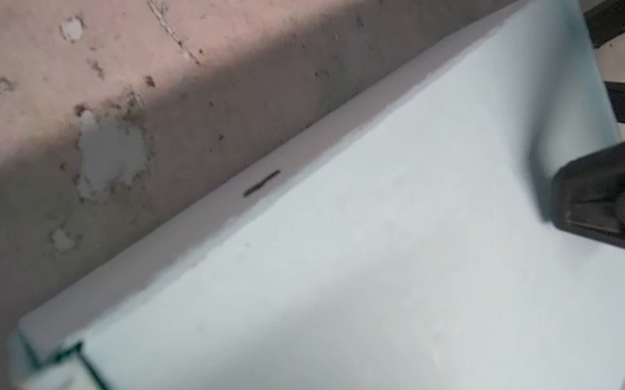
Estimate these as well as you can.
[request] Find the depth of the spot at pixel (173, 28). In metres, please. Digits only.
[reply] 0.114
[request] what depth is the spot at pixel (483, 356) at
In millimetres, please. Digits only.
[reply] 102
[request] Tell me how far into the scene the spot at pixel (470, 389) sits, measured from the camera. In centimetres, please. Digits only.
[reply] 9.8
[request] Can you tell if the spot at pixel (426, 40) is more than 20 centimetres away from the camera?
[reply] Nope.
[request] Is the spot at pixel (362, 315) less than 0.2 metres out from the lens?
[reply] Yep.
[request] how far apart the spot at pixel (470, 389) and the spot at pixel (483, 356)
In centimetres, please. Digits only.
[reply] 0.8
